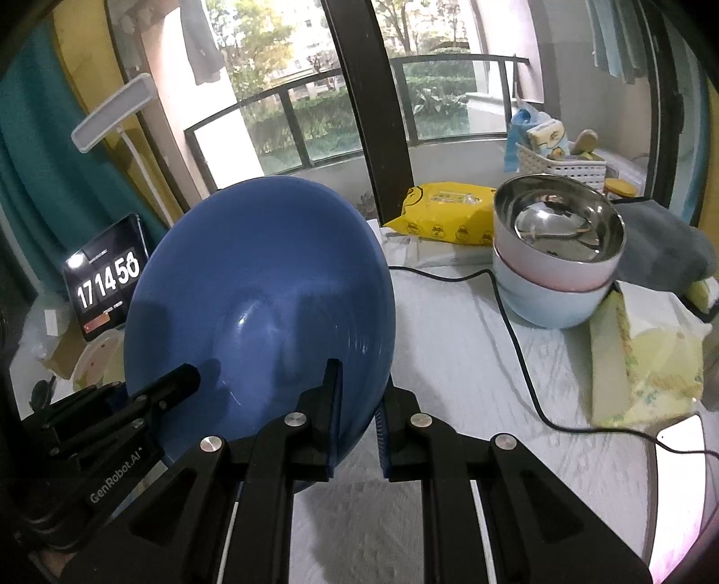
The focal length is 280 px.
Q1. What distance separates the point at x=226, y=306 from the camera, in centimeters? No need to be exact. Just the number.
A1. 19

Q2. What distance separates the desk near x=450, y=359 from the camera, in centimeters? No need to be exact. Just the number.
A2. 22

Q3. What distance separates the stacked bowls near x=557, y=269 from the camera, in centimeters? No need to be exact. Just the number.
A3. 15

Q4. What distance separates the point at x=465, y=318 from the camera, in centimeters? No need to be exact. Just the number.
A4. 25

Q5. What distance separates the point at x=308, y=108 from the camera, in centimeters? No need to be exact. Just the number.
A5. 151

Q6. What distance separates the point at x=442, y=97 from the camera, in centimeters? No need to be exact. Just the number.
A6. 153

